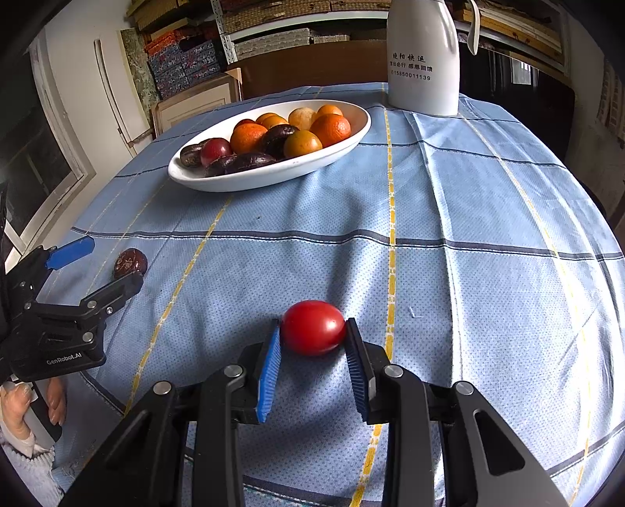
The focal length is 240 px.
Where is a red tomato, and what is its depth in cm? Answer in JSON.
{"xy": [312, 327], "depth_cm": 10.9}
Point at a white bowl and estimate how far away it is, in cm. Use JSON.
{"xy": [270, 177], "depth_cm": 19.2}
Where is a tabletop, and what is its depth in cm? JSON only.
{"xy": [469, 202], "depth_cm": 17.7}
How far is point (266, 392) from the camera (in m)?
0.075
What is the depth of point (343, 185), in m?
0.213
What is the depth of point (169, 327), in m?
0.145
